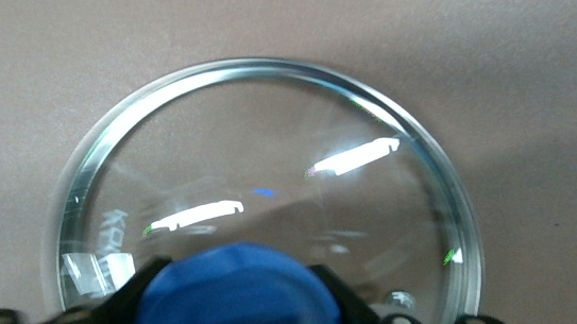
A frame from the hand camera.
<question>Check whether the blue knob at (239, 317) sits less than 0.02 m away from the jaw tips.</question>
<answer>no</answer>
